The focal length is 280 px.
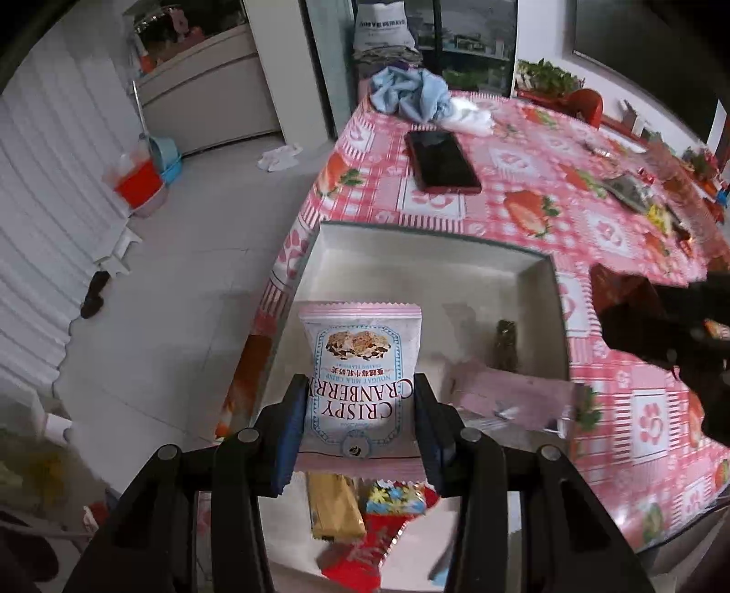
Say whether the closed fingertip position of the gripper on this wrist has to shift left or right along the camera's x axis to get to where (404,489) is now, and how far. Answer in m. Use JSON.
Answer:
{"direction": "right", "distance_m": 0.027}

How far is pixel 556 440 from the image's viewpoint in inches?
5.87

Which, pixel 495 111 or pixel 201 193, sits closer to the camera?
pixel 495 111

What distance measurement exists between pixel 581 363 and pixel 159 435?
44.19 inches

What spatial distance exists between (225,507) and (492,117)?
62.8cm

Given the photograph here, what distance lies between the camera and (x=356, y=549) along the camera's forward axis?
125 mm

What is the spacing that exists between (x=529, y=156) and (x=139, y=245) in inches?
70.50

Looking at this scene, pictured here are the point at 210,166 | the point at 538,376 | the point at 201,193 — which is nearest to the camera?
the point at 538,376

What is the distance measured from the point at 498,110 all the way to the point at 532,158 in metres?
0.21

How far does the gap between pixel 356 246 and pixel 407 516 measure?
21.7 cm

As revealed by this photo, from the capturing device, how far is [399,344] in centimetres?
11.9

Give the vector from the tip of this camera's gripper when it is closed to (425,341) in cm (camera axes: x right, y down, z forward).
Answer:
(5.1, -1.2, 7.8)

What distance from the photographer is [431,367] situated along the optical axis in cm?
19.8

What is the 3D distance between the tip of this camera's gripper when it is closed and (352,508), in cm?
8.4

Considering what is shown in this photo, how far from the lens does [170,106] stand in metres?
1.22

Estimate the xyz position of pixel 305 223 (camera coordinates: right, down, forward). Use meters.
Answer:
(-0.049, -0.083, 0.253)

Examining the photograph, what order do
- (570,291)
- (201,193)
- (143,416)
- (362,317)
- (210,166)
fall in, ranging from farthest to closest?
(210,166) → (201,193) → (143,416) → (570,291) → (362,317)

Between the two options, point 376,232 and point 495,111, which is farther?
point 495,111

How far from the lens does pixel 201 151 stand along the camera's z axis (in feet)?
5.47

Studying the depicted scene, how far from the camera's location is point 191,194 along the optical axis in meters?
1.38

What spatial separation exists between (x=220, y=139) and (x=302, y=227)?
1.98m

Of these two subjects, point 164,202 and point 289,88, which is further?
point 164,202

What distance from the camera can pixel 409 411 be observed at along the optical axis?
0.10 meters

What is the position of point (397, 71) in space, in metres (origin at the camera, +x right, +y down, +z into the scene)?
(0.070, -0.425, 0.356)

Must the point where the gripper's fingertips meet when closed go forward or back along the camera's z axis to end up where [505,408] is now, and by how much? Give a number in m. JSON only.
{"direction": "forward", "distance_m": 0.020}

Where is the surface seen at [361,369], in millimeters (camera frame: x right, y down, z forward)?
(1, 23, 111)

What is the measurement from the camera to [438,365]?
0.20m
